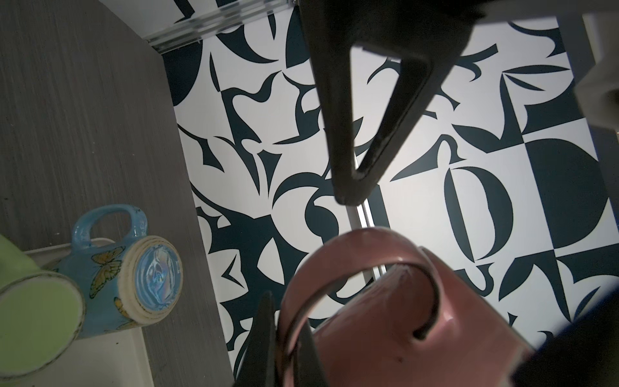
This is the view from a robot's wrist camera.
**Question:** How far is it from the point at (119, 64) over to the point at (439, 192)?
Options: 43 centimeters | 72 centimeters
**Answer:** 72 centimeters

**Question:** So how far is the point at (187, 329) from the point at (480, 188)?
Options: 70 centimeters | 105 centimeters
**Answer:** 70 centimeters

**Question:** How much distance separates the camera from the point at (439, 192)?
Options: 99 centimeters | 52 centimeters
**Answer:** 52 centimeters

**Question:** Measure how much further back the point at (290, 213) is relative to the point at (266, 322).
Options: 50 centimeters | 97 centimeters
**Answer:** 50 centimeters

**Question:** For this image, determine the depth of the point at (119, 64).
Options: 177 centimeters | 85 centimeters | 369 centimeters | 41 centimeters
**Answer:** 41 centimeters

